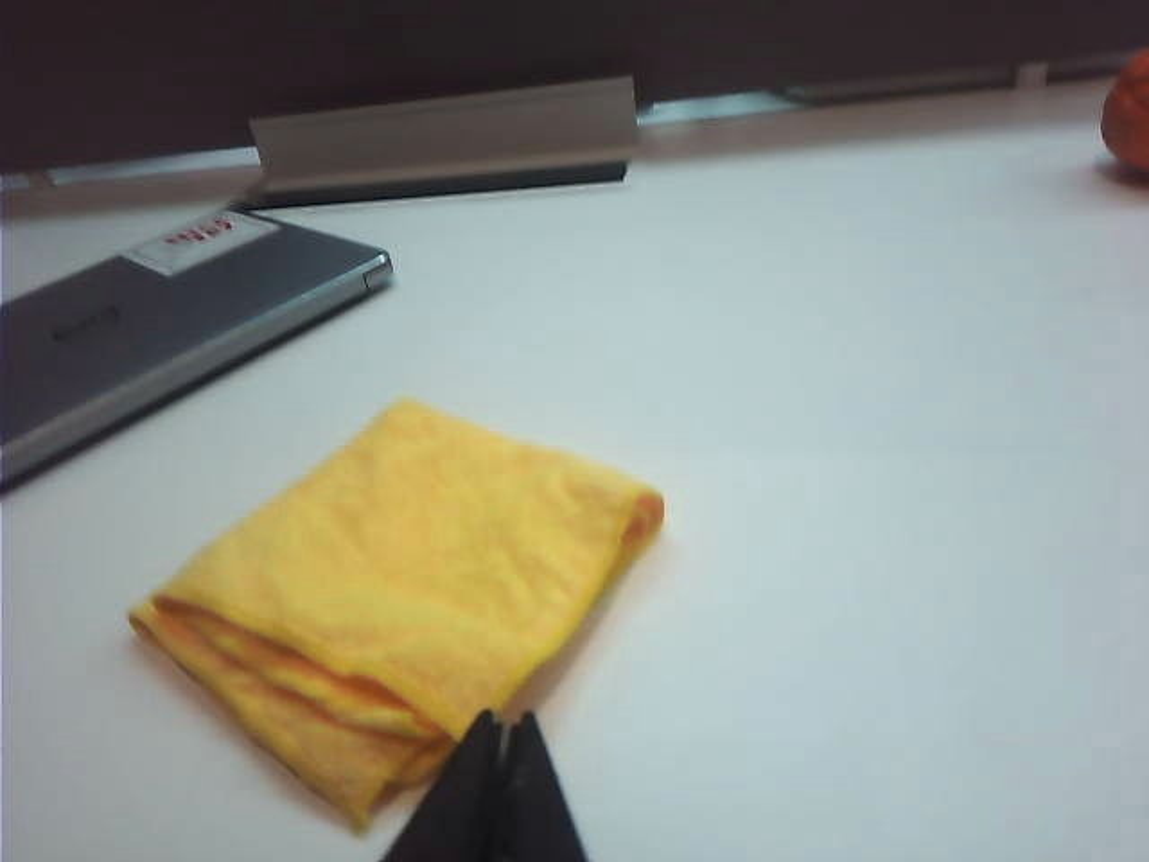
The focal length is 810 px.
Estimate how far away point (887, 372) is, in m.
0.38
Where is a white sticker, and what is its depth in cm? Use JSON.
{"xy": [218, 234], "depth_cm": 62.0}
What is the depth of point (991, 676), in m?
0.25
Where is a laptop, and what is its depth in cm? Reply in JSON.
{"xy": [114, 340], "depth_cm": 49.3}
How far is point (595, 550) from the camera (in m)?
0.29
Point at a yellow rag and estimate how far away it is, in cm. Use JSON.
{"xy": [381, 606], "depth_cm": 27.8}
